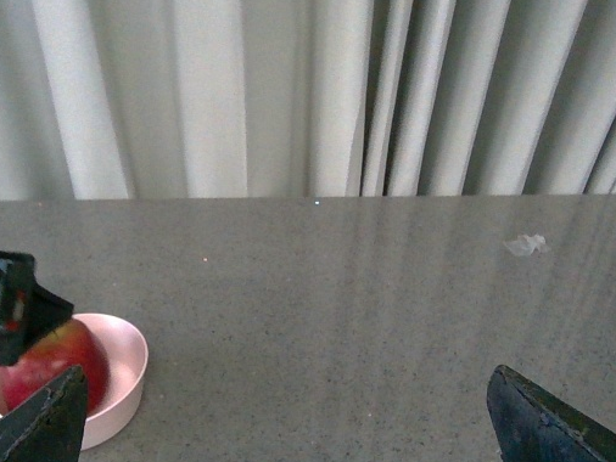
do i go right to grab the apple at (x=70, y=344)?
Nope.

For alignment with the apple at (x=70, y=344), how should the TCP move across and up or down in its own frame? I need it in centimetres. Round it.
left by 14 / down by 16

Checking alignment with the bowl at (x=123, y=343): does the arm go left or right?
left

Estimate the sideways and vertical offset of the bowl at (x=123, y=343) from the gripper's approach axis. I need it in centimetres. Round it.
left by 12 / down by 19

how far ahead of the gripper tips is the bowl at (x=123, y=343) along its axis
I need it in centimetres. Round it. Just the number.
25

